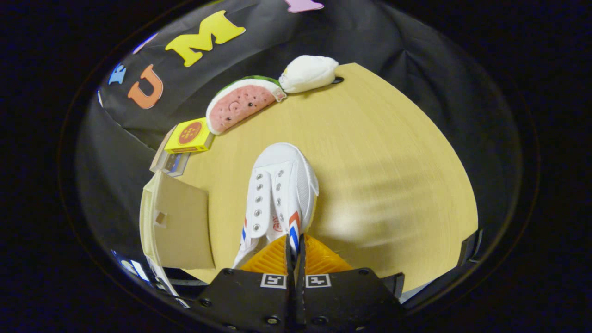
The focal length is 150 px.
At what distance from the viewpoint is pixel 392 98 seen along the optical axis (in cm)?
27.9

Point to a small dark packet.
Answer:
[172, 162]

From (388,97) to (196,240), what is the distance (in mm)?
635

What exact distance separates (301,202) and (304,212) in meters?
0.012

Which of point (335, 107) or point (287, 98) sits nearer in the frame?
point (335, 107)

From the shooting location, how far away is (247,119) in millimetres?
461

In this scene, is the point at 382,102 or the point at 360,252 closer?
the point at 360,252

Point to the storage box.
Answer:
(178,222)

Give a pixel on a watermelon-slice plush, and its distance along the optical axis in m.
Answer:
[240,104], 0.393 m

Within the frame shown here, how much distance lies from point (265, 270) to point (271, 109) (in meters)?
0.477

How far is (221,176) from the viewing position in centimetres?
38.0

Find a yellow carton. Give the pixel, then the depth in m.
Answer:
[188, 135], 0.476 m

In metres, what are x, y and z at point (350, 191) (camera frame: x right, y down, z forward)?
(0.079, 0.040, 0.225)

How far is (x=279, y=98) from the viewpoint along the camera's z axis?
41.8 centimetres

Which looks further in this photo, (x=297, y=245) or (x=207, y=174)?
(x=207, y=174)

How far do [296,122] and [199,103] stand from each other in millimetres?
654

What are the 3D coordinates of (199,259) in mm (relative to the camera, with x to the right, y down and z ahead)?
(-244, 249, 228)

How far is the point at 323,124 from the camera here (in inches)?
12.72

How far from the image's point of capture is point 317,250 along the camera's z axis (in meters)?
0.104

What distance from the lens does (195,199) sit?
323 mm

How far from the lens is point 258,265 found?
8.0cm

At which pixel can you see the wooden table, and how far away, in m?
(384, 152), 0.230 m

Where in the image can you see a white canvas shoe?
(282, 189)
